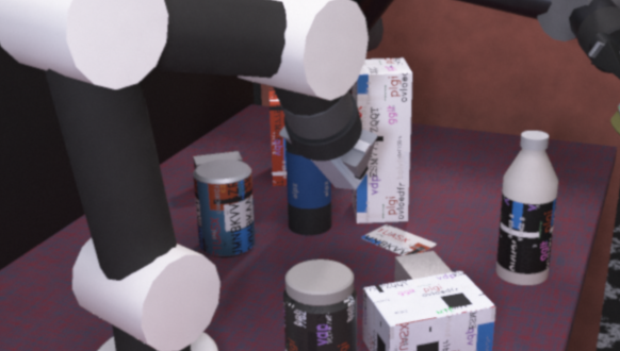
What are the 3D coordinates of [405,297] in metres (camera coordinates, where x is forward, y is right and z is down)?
(0.852, 0.097, 0.124)

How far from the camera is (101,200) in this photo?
0.703m

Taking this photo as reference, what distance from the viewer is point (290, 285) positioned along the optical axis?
0.757 metres

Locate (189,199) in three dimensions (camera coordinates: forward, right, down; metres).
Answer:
(1.242, -0.180, 0.036)

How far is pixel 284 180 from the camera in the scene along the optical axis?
1.276 m

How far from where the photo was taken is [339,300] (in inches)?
29.56

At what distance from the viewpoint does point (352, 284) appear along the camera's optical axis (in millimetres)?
762

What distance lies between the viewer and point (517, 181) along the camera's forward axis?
955 millimetres

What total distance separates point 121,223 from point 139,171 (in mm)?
49

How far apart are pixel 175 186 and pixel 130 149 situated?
60.2 cm

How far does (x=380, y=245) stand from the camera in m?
1.094

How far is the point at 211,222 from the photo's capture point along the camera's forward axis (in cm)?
105.2

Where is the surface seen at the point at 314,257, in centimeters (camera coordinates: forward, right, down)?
(106.8, 0.6, 10.6)

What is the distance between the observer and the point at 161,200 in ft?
2.405
